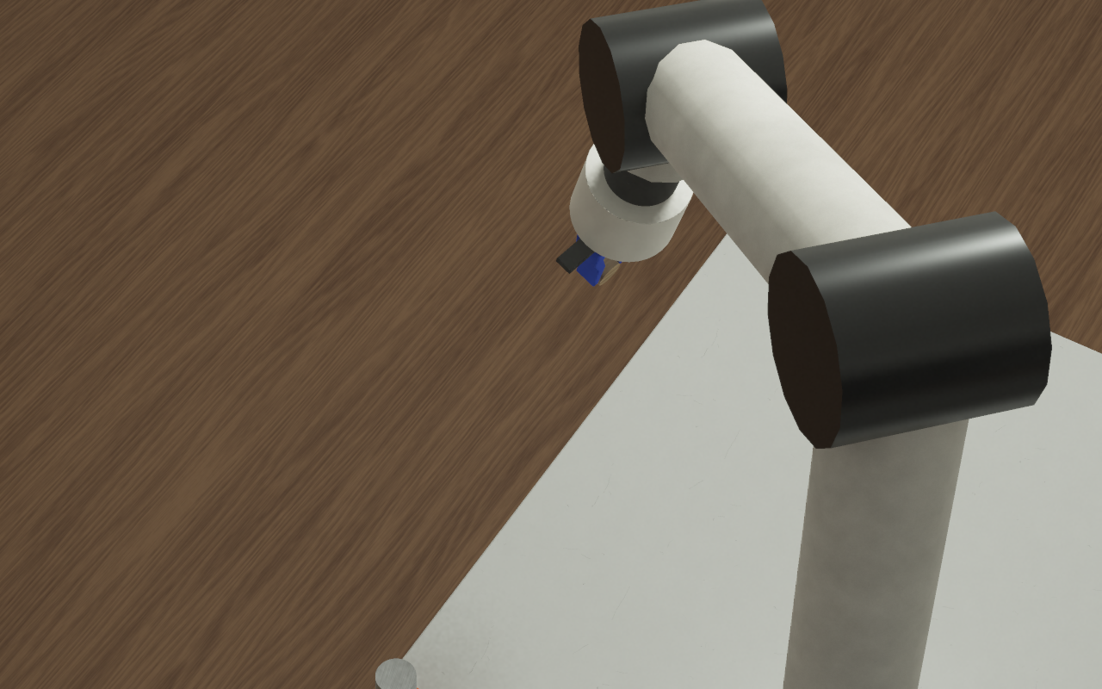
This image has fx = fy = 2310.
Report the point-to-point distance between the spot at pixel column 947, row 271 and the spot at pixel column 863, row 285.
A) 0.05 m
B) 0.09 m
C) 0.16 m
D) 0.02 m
A
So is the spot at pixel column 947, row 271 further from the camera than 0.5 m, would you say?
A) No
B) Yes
B
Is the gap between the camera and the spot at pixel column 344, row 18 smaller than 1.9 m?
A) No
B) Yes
A
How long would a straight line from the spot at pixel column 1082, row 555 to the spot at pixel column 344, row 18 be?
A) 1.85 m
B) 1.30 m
A
